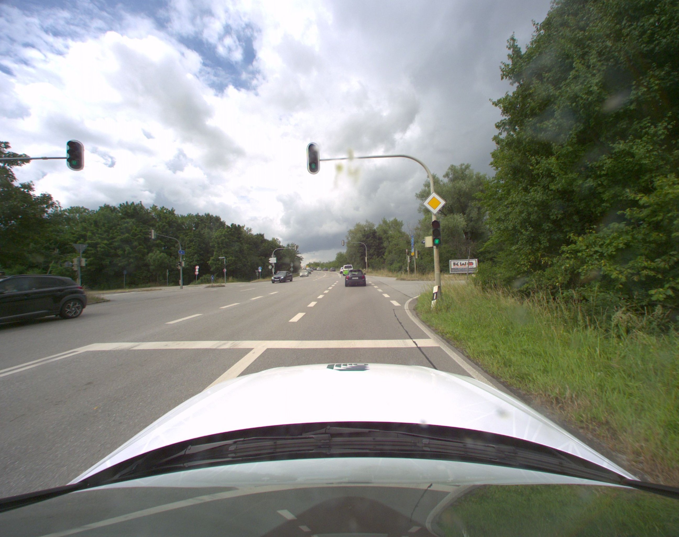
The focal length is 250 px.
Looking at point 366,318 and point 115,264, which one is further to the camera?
point 115,264

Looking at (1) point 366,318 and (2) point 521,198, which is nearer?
(1) point 366,318

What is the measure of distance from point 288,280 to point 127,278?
97.1ft

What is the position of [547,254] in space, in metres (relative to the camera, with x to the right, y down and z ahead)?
(7.16, -0.44, 8.93)

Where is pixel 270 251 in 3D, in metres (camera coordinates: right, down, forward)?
(-22.16, -4.70, 76.22)

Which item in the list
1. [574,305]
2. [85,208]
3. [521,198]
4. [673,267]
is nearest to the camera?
[673,267]

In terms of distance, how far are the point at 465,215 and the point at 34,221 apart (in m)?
42.5

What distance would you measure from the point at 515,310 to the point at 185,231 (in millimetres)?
61083

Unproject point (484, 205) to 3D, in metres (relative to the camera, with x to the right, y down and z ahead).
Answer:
(7.38, -3.22, 13.40)

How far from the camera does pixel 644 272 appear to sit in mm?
6458

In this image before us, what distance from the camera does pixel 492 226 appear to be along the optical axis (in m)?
9.63

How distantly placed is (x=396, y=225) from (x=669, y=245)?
65.5m

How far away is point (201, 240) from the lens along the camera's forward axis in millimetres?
49337

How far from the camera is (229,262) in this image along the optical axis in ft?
149

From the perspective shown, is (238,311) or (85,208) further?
(85,208)

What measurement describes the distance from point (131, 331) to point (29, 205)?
555 inches

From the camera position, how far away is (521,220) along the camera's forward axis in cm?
845

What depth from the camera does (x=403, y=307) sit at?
9857 millimetres

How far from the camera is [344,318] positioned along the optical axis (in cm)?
783

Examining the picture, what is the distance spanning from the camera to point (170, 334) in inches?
242

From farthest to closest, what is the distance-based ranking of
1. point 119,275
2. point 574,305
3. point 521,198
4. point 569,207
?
1. point 119,275
2. point 521,198
3. point 569,207
4. point 574,305

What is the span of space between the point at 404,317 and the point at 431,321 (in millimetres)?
1188

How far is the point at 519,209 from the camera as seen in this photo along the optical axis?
8418 millimetres
